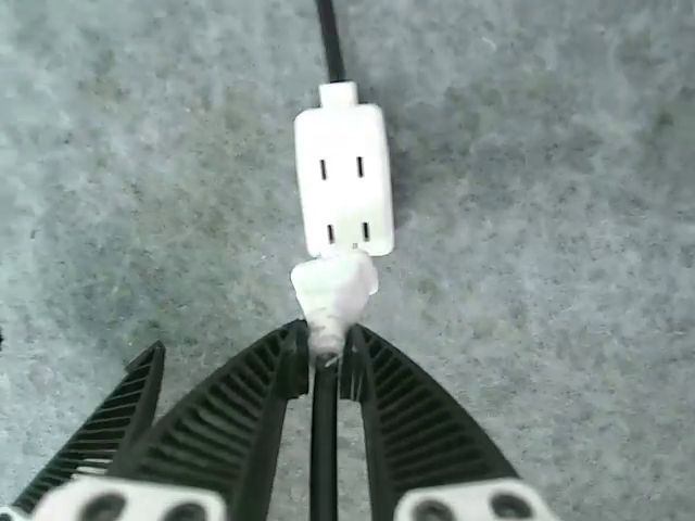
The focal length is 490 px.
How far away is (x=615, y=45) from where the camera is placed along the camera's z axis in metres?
0.154

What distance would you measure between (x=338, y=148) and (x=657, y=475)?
18.7 centimetres

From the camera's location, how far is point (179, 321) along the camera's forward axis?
0.663 feet

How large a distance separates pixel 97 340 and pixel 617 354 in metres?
0.210

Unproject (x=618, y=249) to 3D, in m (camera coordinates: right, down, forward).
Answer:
(0.092, -0.004, 0.174)

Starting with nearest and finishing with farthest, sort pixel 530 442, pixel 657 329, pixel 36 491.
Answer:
pixel 36 491 < pixel 657 329 < pixel 530 442

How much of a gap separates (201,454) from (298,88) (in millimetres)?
125

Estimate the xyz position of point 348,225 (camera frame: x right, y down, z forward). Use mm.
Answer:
(-3, -12, 161)

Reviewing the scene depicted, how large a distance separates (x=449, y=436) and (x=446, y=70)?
0.391 ft

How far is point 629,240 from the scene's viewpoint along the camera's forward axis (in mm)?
173

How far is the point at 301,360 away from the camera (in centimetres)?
12.1

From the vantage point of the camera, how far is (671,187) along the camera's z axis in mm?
166

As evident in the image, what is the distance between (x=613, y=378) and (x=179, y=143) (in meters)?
0.186

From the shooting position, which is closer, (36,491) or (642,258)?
(36,491)

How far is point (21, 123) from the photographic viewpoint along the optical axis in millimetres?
182

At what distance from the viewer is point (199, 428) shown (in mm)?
90

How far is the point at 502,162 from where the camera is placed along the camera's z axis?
169 millimetres

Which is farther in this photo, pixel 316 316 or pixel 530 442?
pixel 530 442

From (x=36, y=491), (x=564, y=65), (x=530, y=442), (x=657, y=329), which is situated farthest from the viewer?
(x=530, y=442)

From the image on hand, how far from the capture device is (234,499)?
0.076 m

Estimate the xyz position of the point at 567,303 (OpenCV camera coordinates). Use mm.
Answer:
(78, 16, 183)

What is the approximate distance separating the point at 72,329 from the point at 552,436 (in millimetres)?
205

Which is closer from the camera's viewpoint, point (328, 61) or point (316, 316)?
point (316, 316)
